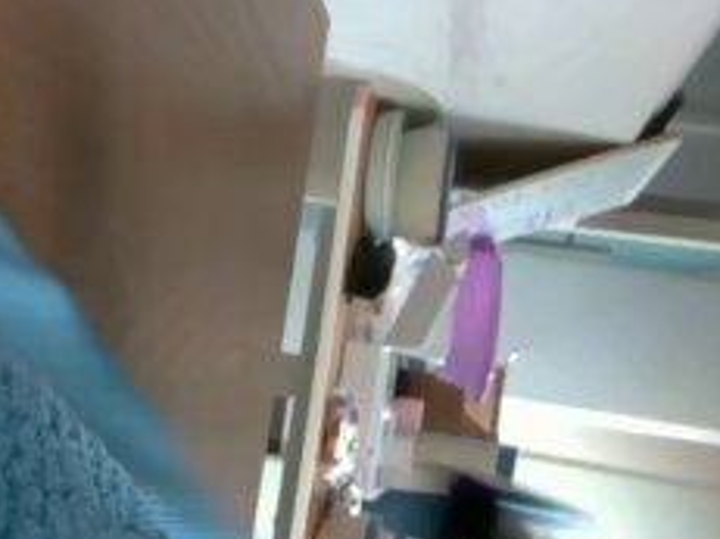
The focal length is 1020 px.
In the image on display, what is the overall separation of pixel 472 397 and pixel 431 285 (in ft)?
2.135

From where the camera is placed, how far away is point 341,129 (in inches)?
53.40

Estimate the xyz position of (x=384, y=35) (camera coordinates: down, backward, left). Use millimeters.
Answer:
(-261, -1159, -23)

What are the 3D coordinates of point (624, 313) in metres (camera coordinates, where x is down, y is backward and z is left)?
(0.134, -3.402, -0.795)

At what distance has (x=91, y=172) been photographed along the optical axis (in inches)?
18.01

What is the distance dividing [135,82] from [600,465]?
3.158 meters

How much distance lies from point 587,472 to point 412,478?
166.2cm

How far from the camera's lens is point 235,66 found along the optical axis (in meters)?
0.701

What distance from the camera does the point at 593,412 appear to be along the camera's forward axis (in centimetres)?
343.2

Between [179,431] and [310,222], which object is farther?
[310,222]

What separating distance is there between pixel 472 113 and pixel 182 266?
0.918 metres

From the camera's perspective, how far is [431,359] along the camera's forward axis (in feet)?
6.609

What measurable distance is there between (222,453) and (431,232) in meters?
0.725

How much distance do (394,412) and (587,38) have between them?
0.989 m

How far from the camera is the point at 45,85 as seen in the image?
392 mm

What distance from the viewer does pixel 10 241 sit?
1.236 feet

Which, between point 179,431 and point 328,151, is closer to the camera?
point 179,431

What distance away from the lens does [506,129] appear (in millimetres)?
1581

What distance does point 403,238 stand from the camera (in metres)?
1.507

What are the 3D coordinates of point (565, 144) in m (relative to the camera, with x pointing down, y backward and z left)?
(-0.193, -1.658, -0.304)
